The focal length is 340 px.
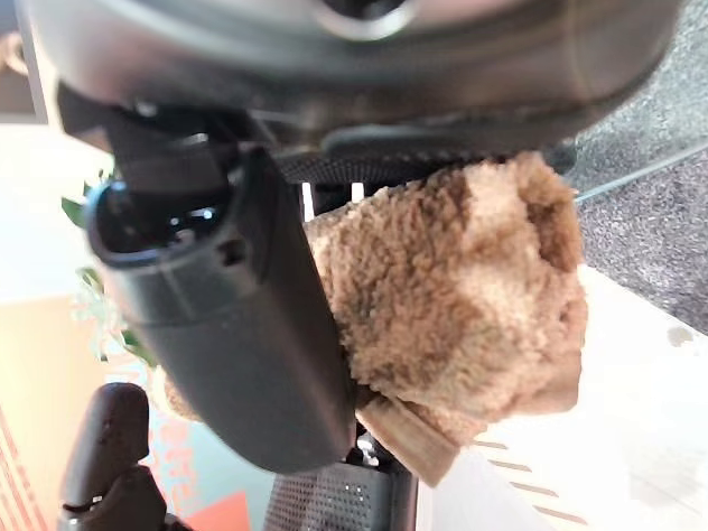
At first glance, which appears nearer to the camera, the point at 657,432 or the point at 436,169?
the point at 436,169

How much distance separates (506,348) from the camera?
0.225 feet

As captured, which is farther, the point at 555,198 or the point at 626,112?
the point at 626,112

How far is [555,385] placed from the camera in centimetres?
7.5

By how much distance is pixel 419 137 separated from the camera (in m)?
0.054

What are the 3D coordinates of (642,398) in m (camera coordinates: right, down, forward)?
(0.426, 0.196, 0.495)

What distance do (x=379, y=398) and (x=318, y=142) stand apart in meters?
0.064

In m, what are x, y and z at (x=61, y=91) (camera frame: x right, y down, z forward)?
(-0.040, -0.024, 0.046)

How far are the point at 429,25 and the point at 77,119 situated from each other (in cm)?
4.8

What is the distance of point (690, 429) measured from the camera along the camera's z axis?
17.66 inches

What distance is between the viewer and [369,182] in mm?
82

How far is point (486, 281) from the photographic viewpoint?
0.221 ft

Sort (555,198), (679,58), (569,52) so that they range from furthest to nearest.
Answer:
(679,58)
(555,198)
(569,52)

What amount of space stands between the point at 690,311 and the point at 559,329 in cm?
53.2

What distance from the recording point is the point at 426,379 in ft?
0.243

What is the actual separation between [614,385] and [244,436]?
64.6 centimetres

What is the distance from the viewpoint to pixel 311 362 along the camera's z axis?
0.063m

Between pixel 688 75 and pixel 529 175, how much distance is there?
1.711 feet

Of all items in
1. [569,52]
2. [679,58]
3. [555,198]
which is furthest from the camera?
[679,58]

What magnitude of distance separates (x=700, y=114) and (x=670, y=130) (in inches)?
1.22

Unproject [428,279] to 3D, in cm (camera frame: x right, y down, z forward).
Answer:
(1.5, 0.3, 7.0)

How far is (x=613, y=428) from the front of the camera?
534 millimetres
